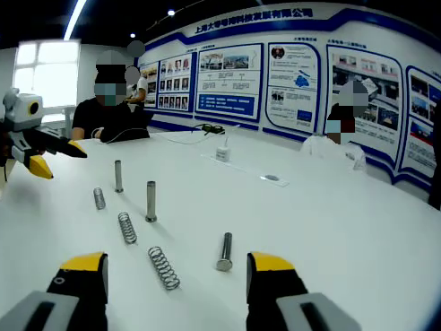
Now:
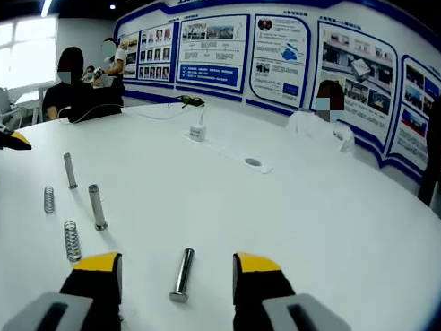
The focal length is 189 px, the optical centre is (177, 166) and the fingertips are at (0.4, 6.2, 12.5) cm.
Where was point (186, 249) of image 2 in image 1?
[226, 233]
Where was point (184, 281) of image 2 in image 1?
[227, 254]
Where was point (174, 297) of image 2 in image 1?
[220, 265]
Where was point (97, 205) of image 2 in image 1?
[152, 199]
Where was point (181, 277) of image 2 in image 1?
[224, 250]
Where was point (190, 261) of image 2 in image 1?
[230, 241]
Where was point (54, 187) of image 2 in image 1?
[102, 189]
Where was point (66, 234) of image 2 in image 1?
[121, 224]
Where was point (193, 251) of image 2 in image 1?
[231, 235]
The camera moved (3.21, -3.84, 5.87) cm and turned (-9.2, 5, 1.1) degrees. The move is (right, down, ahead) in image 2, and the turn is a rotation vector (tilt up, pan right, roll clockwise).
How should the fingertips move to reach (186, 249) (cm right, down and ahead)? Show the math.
Match in image 1: (226, 233)
Lens distortion: small
Without the rotation = (226, 233) rotated by (9.2, -5, -1.1) degrees = (208, 199)
Disparity in y = 199 - 249 = -50 px
Pixels from centre = 199 - 166 = 33 px
Depth = (focal length * move down - pixels from centre * move ahead) / disparity = (189 * (-3.84) - 33 * 5.87) / (-50) = (-725.76 - 193.71) / (-50) = -919.47 / (-50) = 18.4 cm
Right of the camera ~ 0.9 cm
Down from the camera ~ 8.8 cm
From the fingertips = (right, down, depth) - fingertips = (0.9, 8.8, 18.4) - (0.4, 6.2, 12.5) = (0.5, 2.6, 5.9) cm
Would closing now pinch that exact spot? no
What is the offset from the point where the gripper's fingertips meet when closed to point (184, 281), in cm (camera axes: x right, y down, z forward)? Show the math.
Match in image 1: (227, 254)
Lens distortion: too large to triangulate
Depth ~ 14.3 cm
Right of the camera ~ 0.5 cm
Down from the camera ~ 10.0 cm
From the fingertips = (right, down, depth) - fingertips = (0.5, 10.0, 14.3) - (0.4, 6.2, 12.5) = (0.1, 3.8, 1.8) cm
Would closing now pinch that exact spot? no
